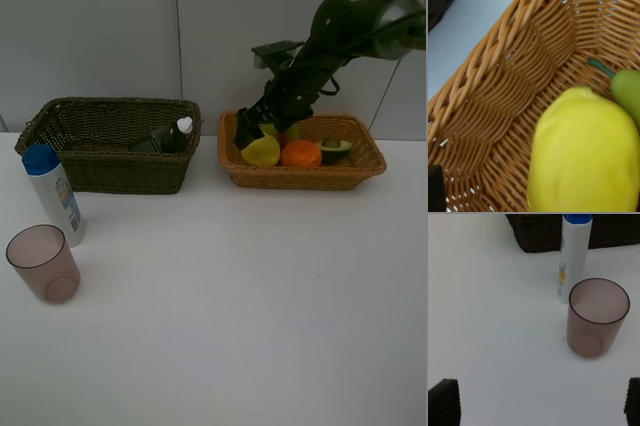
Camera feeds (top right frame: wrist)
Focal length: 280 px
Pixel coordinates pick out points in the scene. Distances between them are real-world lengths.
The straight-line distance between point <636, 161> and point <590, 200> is 30 millimeters.
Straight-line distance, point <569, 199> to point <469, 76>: 76 millimeters.
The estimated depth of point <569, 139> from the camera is 132 millimeters.
